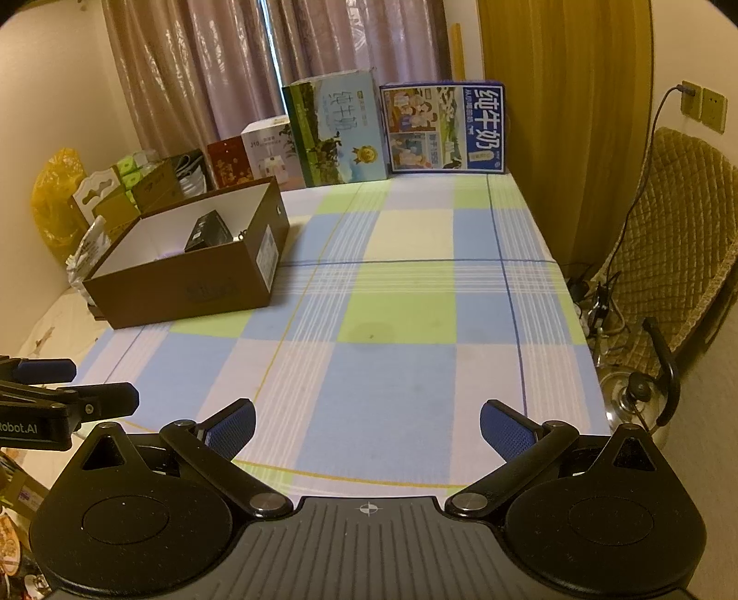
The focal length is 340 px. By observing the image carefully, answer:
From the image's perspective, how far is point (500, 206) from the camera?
0.614 metres

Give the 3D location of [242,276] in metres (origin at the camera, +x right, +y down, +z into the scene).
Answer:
(-0.175, -0.060, 0.458)

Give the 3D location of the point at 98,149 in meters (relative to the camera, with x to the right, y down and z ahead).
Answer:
(-1.573, -0.997, 1.367)

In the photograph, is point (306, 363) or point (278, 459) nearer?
point (278, 459)

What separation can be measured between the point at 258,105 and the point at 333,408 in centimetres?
169.6

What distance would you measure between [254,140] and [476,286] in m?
0.626

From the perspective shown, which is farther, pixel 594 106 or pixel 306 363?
pixel 594 106

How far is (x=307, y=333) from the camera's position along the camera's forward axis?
0.444 meters

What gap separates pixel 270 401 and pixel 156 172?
141.2 cm

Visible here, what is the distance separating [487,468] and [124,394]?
0.289 meters

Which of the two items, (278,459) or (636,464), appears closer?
(636,464)

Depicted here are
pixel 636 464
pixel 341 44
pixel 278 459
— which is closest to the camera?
pixel 636 464

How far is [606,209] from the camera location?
81.5 cm

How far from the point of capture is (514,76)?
62.1 centimetres

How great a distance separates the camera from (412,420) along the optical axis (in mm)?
331

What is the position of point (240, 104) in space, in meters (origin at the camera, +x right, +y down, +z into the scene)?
(-0.664, -1.127, 1.458)

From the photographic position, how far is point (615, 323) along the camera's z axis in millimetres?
750

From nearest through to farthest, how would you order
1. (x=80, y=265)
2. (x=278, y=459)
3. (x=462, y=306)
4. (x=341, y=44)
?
(x=278, y=459) → (x=462, y=306) → (x=80, y=265) → (x=341, y=44)

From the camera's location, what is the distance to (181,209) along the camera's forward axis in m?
0.614

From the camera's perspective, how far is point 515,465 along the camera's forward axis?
68 mm

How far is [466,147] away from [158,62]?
182.5 centimetres

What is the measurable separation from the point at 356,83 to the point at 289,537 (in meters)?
0.771

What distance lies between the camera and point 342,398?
362 mm
